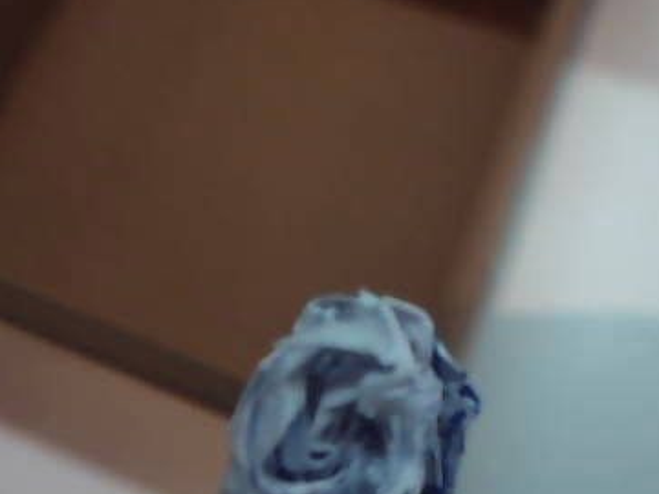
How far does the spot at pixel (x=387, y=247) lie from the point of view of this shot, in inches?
It's about 11.3 in away.

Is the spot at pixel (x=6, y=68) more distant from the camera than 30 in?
No

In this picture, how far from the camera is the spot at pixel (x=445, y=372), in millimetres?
Close to 103 mm.

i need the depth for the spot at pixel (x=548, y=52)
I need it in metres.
The spot at pixel (x=548, y=52) sits about 0.237 m away.

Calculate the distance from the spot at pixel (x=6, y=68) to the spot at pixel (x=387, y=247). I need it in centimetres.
16.5 cm or so.

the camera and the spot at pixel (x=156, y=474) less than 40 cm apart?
Yes

